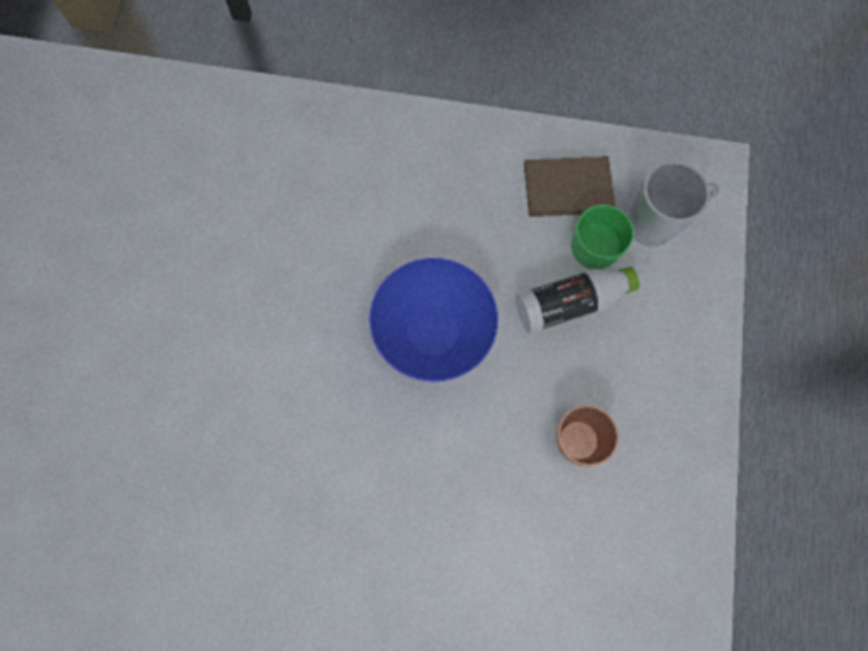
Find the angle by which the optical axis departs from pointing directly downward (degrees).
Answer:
16°
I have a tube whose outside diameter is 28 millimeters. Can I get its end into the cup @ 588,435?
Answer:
Yes
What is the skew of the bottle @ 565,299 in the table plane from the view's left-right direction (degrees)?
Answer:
18°
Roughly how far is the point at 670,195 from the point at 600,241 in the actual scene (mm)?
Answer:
100 millimeters
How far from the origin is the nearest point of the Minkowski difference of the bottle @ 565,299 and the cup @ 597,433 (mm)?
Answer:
101 millimeters
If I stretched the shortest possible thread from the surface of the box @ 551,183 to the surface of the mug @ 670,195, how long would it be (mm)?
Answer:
17 millimeters
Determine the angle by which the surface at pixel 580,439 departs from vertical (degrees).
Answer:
90°
